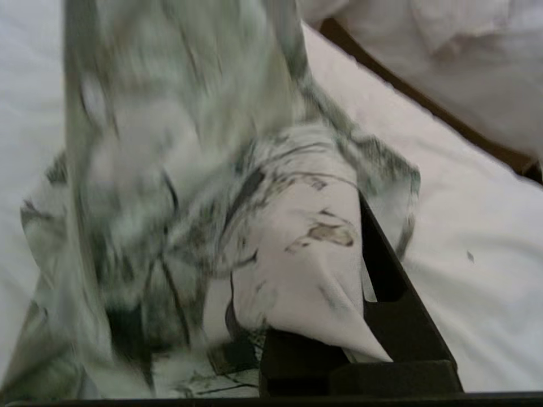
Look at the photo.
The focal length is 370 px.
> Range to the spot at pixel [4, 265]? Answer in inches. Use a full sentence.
The range from the camera to the spot at pixel [4, 265] is 12.2 inches.
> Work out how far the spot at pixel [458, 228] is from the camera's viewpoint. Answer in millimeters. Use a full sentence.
The spot at pixel [458, 228] has a depth from the camera of 350 millimeters.
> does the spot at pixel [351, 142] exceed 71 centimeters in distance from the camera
nope
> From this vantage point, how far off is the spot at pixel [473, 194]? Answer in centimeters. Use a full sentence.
The estimated depth of the spot at pixel [473, 194] from the camera is 37.9 centimeters.
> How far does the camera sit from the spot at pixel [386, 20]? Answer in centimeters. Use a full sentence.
Measured from the camera, the spot at pixel [386, 20] is 93.1 centimeters away.
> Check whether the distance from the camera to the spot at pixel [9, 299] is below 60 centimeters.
yep
